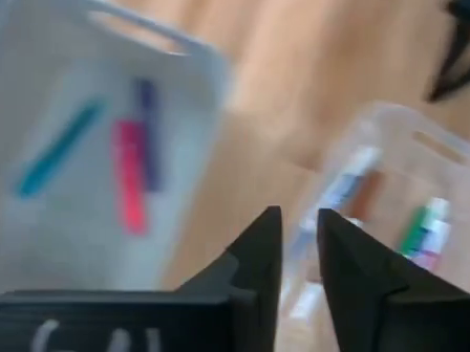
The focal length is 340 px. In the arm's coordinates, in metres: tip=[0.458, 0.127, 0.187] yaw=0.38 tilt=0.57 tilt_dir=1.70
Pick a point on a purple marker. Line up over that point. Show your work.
Purple marker: at (145, 88)
Going straight down, the gripper lands at: (257, 233)
Error right in the image ≈ -0.090 m
Error up in the image ≈ 0.111 m
Image right, in the arm's axes = (cos(yaw), sin(yaw)) = (cos(0.38), sin(0.38)) = (0.929, 0.371)
Image up, in the arm's axes = (-sin(yaw), cos(yaw)) = (-0.371, 0.929)
Move = error right × image right + error up × image up = -0.090 × (0.929, 0.371) + 0.111 × (-0.371, 0.929) = (-0.125, 0.070) m
New position = tip + move = (0.458, 0.127) + (-0.125, 0.070) = (0.333, 0.197) m
Length of the move = √((-0.125)² + 0.070²) = 0.143 m
Already lined up (within 0.02 m)? 0.143 ≥ 0.02, so no
